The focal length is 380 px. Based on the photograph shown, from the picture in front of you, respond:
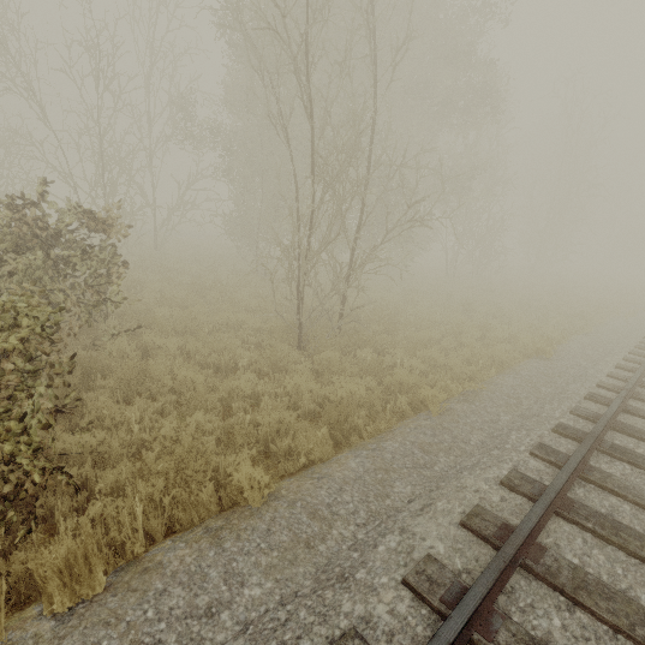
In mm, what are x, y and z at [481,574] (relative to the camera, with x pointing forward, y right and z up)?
(3001, 1209, -1938)

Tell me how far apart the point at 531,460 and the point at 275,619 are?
382cm

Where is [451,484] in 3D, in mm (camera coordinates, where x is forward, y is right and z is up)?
(4455, 1457, -1857)

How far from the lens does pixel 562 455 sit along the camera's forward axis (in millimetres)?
5146

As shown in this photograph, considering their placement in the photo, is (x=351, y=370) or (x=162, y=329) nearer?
(x=351, y=370)

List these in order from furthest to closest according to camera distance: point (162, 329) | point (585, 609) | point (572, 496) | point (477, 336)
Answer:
1. point (477, 336)
2. point (162, 329)
3. point (572, 496)
4. point (585, 609)

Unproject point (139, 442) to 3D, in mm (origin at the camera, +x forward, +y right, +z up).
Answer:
(5018, -2443, -1606)

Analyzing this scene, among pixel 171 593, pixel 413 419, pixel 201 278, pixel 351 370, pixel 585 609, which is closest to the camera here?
pixel 171 593

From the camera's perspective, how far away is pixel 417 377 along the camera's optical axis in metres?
7.62

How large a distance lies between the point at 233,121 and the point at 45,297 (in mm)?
15325

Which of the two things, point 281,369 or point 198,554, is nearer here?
point 198,554

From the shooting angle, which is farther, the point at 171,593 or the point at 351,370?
the point at 351,370

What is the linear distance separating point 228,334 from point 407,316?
679 centimetres

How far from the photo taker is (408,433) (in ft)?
18.7

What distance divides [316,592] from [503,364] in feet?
27.0

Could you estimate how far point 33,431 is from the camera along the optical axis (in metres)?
3.42

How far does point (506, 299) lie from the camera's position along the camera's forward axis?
19566 millimetres

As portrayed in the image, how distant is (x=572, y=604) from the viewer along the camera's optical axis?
3132mm

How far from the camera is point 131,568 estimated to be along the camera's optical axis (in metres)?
3.14

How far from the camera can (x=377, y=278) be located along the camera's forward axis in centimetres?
2136

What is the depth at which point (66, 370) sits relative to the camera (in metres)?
4.33

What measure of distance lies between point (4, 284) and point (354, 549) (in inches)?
245
